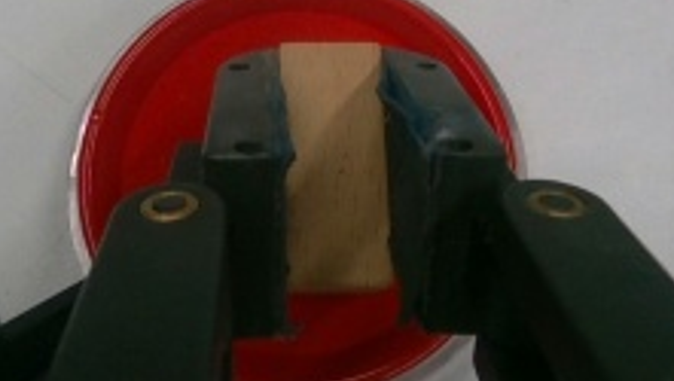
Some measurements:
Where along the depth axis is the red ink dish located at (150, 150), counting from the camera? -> About 11.5 centimeters
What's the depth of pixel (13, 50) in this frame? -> About 13.0 centimeters
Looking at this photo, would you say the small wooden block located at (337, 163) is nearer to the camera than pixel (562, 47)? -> Yes
